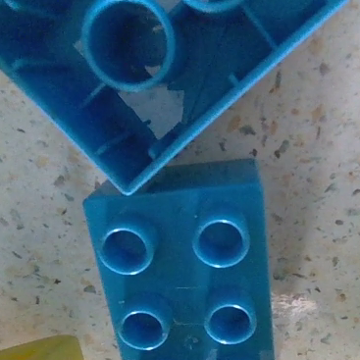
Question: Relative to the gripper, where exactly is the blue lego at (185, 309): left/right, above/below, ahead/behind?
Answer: left: 0.4 inches, then up: 1.0 inches, then back: 0.5 inches

